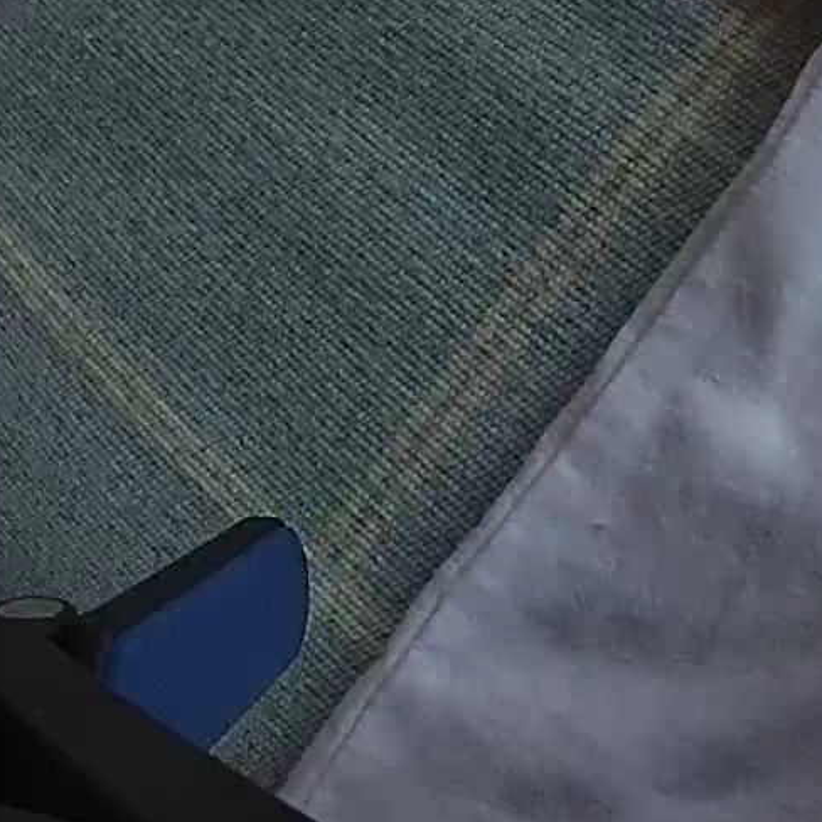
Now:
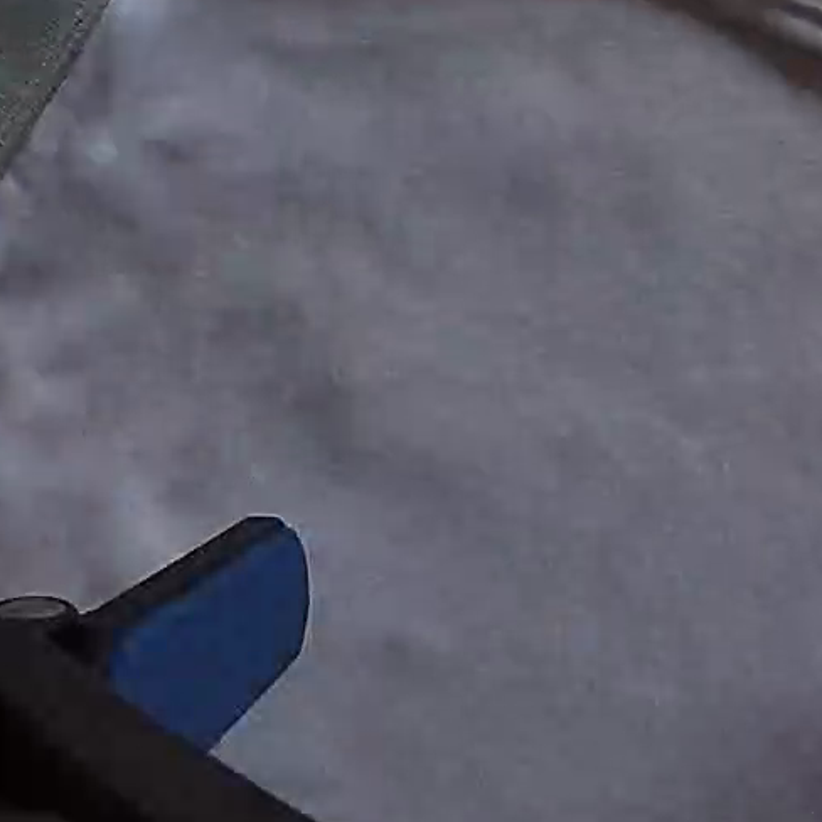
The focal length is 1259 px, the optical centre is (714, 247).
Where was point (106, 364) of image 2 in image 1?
[809, 812]
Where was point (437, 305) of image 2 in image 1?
out of view
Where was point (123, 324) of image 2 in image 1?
out of view
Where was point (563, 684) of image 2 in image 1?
out of view
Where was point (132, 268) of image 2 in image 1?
out of view
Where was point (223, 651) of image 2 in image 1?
on the gripper
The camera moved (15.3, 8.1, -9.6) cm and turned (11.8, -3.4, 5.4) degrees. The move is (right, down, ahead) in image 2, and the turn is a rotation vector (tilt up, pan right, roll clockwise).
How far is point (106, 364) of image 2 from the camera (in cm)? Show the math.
Same point in image 1: (809, 812)
Lens distortion: too large to triangulate
Depth ≈ 23.3 cm
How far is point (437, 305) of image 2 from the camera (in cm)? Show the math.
Same point in image 1: out of view, so can't triangulate
Depth ≈ 21.4 cm
